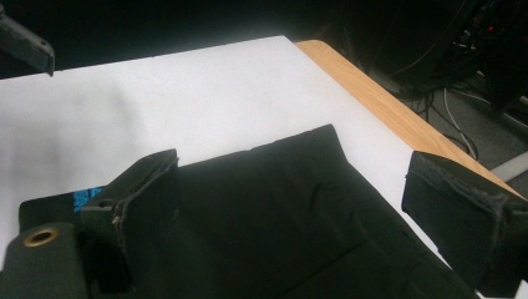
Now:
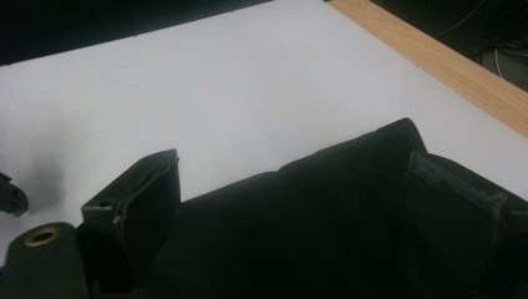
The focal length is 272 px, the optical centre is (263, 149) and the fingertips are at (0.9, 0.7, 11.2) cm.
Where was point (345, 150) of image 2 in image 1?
[291, 141]
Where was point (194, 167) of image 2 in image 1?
[193, 146]
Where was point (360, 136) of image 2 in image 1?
[301, 133]
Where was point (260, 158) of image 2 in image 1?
[238, 143]
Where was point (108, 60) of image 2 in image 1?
[135, 73]
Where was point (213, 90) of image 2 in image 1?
[209, 99]
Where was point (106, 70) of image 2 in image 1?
[134, 80]
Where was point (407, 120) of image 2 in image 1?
[331, 125]
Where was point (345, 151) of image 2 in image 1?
[291, 141]
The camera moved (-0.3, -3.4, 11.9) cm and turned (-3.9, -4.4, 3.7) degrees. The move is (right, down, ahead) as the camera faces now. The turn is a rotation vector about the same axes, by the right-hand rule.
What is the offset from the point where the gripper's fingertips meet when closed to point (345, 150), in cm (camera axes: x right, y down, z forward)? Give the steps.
In image 1: (291, 141)
Lens distortion: small
With the camera's turn undone = (291, 141) rotated by (3.9, 4.4, -3.7) degrees = (311, 120)
Parallax in x = 311 − 345 = -34 px
Pixels from centre = 311 − 263 = 48 px
Depth = (focal length × move right − pixels from centre × move ahead) / parallax = (272 × (-0.3) − 48 × 11.9) / (-34) = (-81.6 − 571.2) / (-34) = -652.8 / (-34) = 19.2 cm
Right of the camera = (x − centre x) × depth / focal length = (345 − 263) × 19.2 / 272 = 5.8 cm
Down from the camera = (y − centre y) × depth / focal length = (150 − 149) × 19.2 / 272 = 0.1 cm
From the fingertips = (right, down, depth) − fingertips = (5.8, 0.1, 19.2) − (0.9, 0.7, 11.2) = (4.9, -0.6, 8.0) cm
Between the fingers? no
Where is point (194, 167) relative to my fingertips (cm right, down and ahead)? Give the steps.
In image 1: (193, 146)
Lens distortion: small
With the camera's turn undone = (193, 146) rotated by (3.9, 4.4, -3.7) degrees = (214, 131)
Parallax in y = 131 − 167 = -36 px
Pixels from centre = 131 − 149 = -18 px
Depth = (focal length × move down − pixels from centre × move ahead) / parallax = (272 × (-3.4) − (-18) × 11.9) / (-36) = (-924.8 − (-214.2)) / (-36) = -710.6 / (-36) = 19.7 cm
Right of the camera = (x − centre x) × depth / focal length = (194 − 263) × 19.7 / 272 = -5.0 cm
Down from the camera = (y − centre y) × depth / focal length = (167 − 149) × 19.7 / 272 = 1.3 cm
From the fingertips = (right, down, depth) − fingertips = (-5.0, 1.3, 19.7) − (0.9, 0.7, 11.2) = (-5.9, 0.6, 8.5) cm
Between the fingers? no
